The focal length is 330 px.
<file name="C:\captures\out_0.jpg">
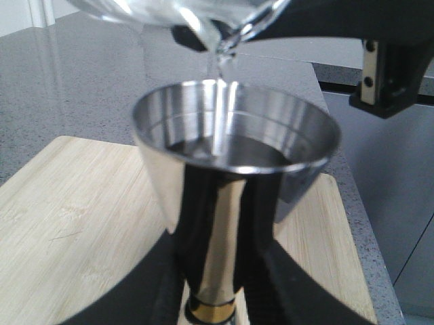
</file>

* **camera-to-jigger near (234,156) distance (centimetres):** 10
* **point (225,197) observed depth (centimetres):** 6
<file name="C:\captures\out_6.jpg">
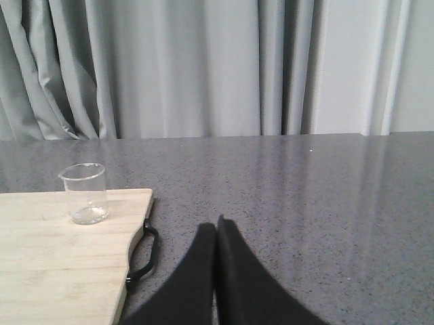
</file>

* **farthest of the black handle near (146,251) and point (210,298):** black handle near (146,251)
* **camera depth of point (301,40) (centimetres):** 74
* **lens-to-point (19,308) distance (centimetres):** 27
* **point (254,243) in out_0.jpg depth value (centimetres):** 8
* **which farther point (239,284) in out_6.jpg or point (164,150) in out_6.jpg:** point (164,150) in out_6.jpg
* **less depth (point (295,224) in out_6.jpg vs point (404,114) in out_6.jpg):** point (295,224) in out_6.jpg
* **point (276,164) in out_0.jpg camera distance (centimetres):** 9
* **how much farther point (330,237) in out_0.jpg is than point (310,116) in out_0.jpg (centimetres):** 17
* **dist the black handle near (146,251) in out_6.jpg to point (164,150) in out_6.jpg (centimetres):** 36
